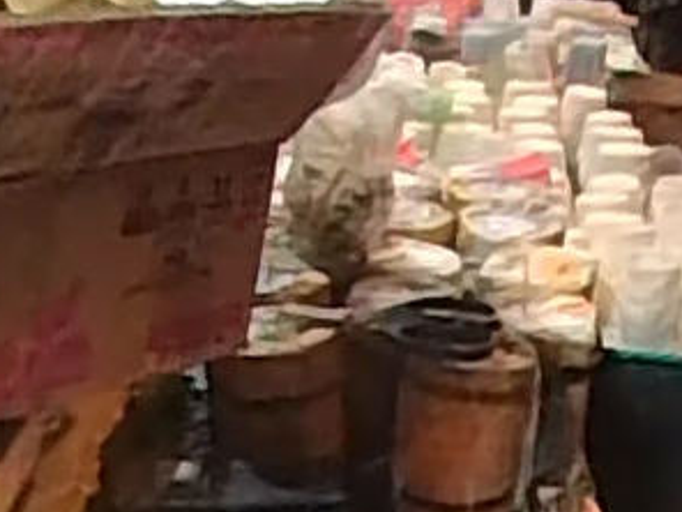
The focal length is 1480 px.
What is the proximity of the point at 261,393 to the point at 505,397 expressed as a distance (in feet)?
0.55

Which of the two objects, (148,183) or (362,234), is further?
(362,234)

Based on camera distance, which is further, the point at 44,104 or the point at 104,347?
the point at 104,347

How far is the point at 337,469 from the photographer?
3.368ft

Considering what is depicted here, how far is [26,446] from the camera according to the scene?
2.404 ft

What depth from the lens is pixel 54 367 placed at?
73.3cm

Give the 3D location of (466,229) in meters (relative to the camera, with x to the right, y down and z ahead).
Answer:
(0.107, -0.022, 1.263)

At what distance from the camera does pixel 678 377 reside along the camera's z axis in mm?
1440

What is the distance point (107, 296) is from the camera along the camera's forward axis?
753mm

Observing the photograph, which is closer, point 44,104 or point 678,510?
point 44,104

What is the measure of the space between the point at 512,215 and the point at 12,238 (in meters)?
0.67

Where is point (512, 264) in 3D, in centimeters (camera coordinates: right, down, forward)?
(13.9, 0.7, 120.2)

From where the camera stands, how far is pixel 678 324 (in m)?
1.50

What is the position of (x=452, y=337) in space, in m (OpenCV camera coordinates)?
(0.078, 0.057, 1.030)

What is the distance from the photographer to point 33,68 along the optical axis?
60.5cm

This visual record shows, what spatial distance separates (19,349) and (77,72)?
0.510ft

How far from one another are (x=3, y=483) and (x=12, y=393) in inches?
1.73

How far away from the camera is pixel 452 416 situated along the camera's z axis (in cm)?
99.9

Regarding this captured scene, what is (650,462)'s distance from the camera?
143.8 cm

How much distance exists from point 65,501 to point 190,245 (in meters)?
0.17

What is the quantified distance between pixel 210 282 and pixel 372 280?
33.3cm

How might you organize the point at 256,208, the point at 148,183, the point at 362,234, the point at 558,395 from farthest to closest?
the point at 362,234 > the point at 558,395 > the point at 256,208 > the point at 148,183

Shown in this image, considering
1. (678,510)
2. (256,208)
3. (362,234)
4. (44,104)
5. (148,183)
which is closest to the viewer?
(44,104)
